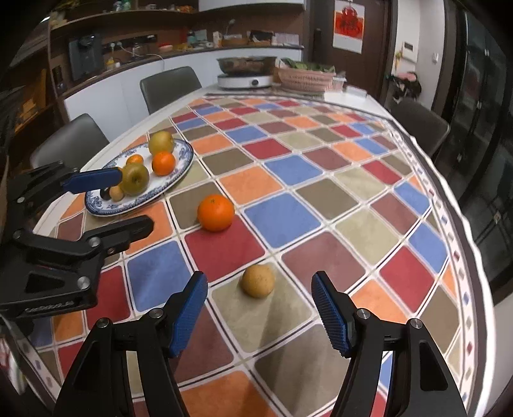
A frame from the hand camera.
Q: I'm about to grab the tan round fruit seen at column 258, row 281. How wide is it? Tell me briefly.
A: My estimate is 31 millimetres.
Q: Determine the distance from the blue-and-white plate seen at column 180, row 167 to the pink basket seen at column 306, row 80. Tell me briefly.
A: I'd say 595 millimetres.
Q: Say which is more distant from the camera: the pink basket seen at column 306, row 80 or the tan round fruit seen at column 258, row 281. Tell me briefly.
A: The pink basket sits farther back.
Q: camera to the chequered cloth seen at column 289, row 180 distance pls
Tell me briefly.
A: That's 273 millimetres.
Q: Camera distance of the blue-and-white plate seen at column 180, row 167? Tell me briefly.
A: Roughly 281 millimetres.
